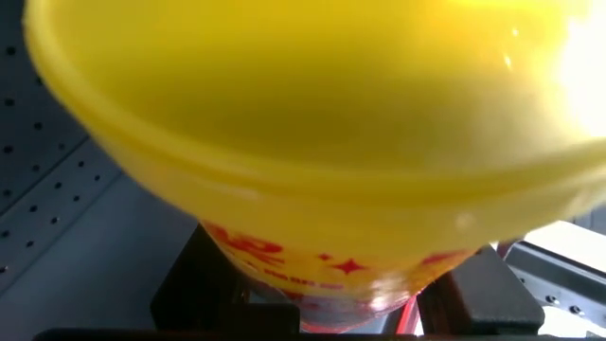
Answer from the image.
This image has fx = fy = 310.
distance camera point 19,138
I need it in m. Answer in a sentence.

Seen from the camera, point 19,138 lies at a depth of 0.224 m.

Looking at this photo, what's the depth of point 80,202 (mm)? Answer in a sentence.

Point 80,202 appears at a camera distance of 284 mm.

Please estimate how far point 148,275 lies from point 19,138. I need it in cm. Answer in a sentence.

In the real scene, point 148,275 and point 19,138 are separated by 14.2 cm, point to point.

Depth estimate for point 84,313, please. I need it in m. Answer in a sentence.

The estimated depth of point 84,313 from the camera is 0.250 m.

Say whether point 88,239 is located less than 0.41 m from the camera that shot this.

Yes

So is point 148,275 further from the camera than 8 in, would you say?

Yes

